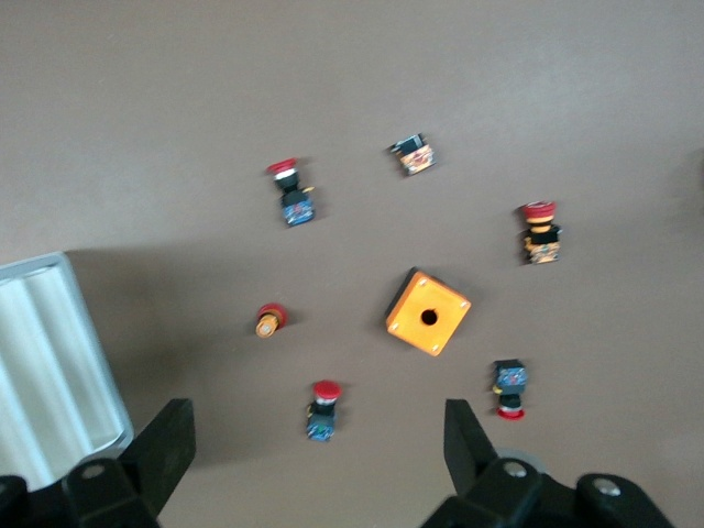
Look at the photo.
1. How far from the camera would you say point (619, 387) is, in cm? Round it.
61cm from the camera.
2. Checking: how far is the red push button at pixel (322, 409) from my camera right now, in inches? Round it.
The camera is 23in from the red push button at pixel (322, 409).
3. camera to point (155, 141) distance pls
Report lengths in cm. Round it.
53cm, roughly.
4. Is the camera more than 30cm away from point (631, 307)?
yes
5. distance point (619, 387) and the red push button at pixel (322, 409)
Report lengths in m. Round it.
About 0.43m, straight-line.
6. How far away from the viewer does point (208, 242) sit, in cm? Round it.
I'd say 55cm.
